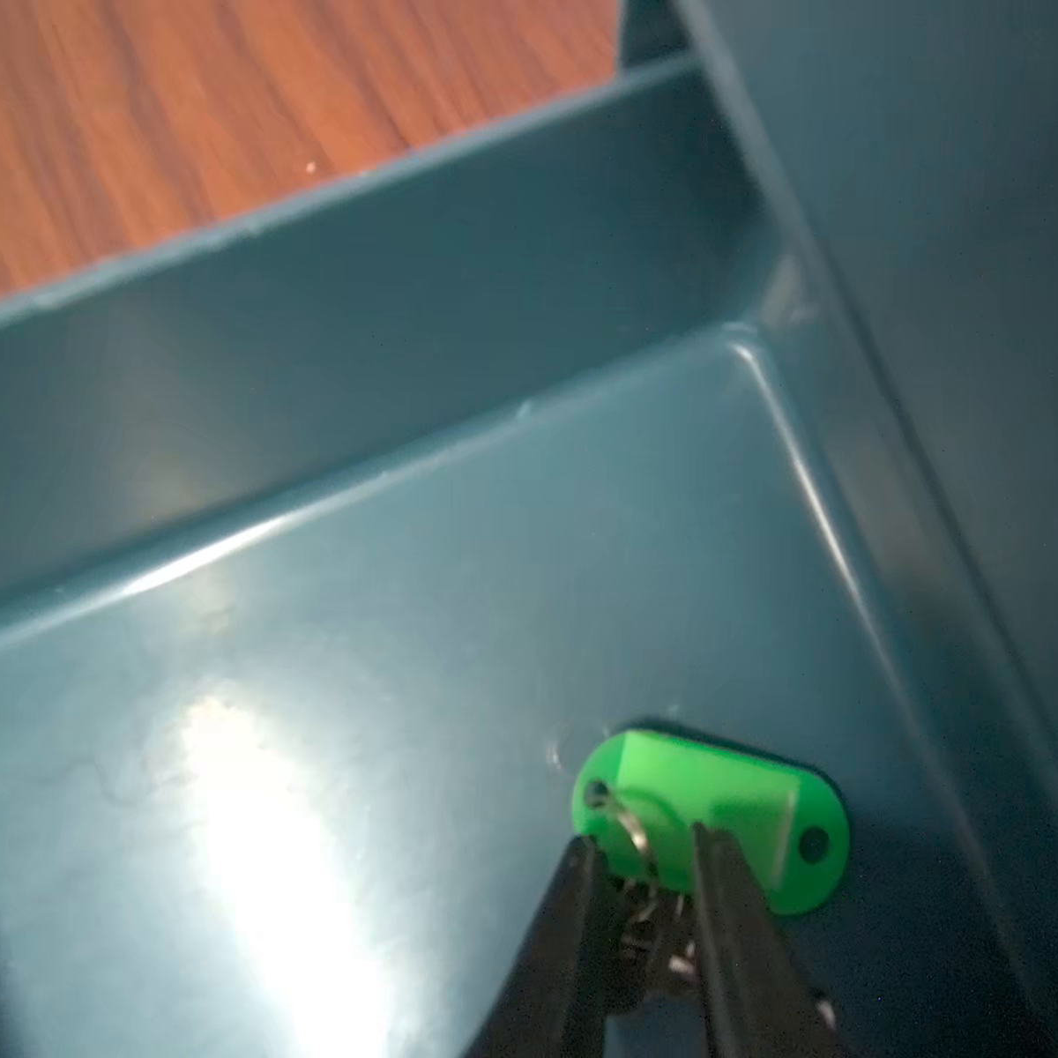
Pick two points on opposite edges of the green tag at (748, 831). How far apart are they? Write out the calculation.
True size ≈ 4.9 cm
Edge pixels: (575, 789), (847, 855)
Apparent size = √((847 − 575)² + (855 − 789)²) = 280 px
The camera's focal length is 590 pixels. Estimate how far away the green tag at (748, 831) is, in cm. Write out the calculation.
Distance = focal length × true size ÷ apparent size = 590 × 4.9 ÷ 280 = 10.3 cm
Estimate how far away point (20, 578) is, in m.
0.10
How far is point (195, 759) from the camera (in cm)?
10.3
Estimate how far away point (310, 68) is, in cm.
13.7
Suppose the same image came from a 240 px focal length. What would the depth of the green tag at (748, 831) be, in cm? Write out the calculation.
Distance = focal length × true size ÷ apparent size = 240 × 4.9 ÷ 280 = 4.2 cm
